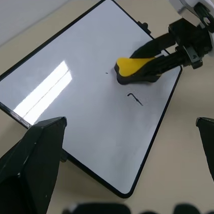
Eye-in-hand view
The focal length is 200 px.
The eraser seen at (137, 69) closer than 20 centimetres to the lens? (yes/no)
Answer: no
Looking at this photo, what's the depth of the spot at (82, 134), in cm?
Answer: about 24.6 centimetres
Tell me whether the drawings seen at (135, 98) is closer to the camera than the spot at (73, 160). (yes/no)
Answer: no
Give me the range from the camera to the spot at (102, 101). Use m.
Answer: about 0.277 metres
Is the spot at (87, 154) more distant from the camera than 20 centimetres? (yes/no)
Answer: yes
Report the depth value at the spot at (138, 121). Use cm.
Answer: about 29.5 centimetres
